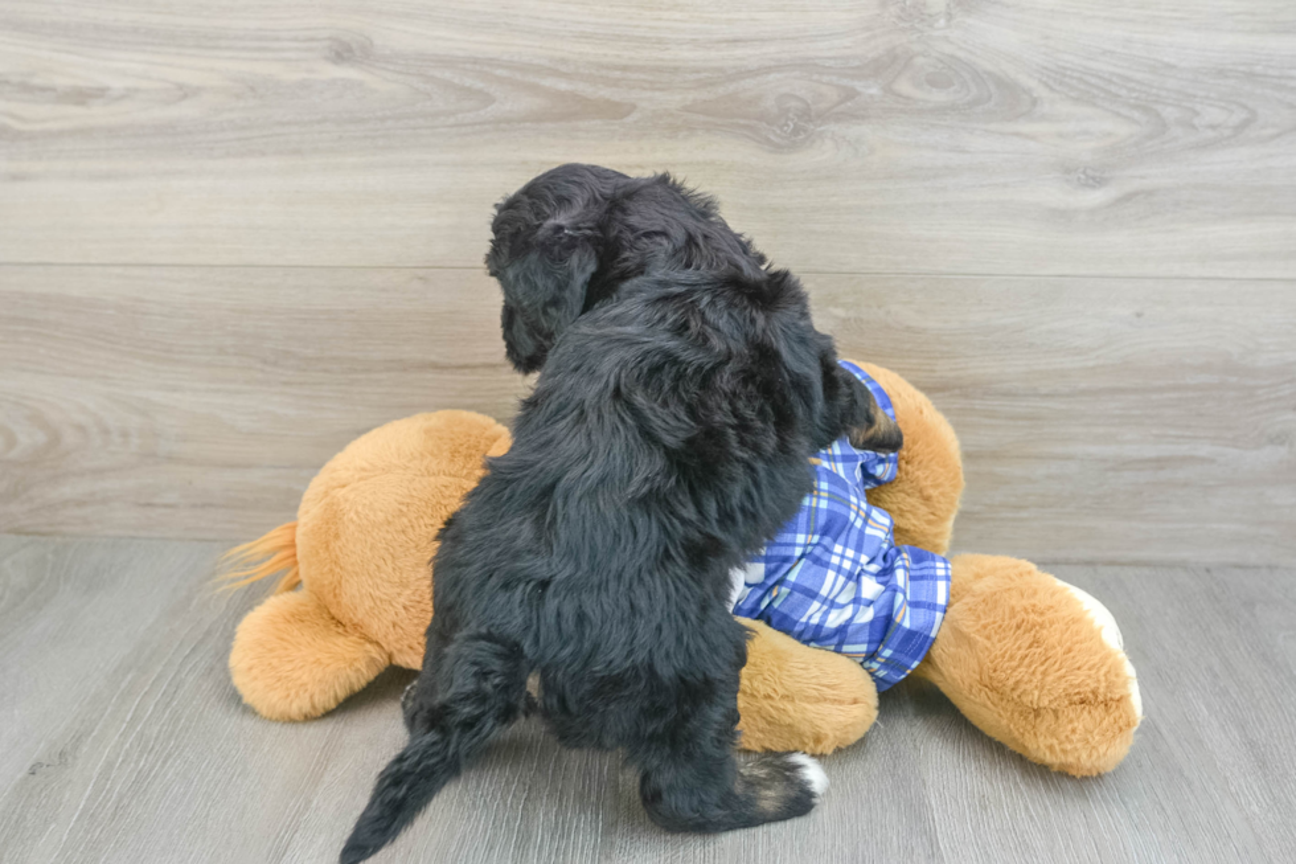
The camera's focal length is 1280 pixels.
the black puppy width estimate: 12.6 cm
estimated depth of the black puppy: 54.3 cm
